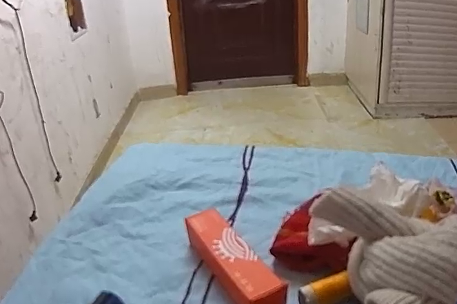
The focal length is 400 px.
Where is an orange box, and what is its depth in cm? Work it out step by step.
Pixel: (234, 265)
Opposite edges: (216, 278), (253, 251)
Span in the image = √((253 − 216)² + (278 − 251)²) = 46 px
Actual span ≈ 2.9 cm
Distance = focal length × actual span ÷ span in the image = 400 × 2.9 ÷ 46 = 25.2 cm
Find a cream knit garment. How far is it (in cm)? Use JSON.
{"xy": [418, 281], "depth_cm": 16.2}
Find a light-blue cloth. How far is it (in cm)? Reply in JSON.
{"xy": [128, 249], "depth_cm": 27.8}
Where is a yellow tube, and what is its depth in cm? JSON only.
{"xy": [324, 291], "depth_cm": 22.6}
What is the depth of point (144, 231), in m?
0.29
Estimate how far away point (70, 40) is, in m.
1.45
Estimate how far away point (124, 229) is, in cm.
29.6
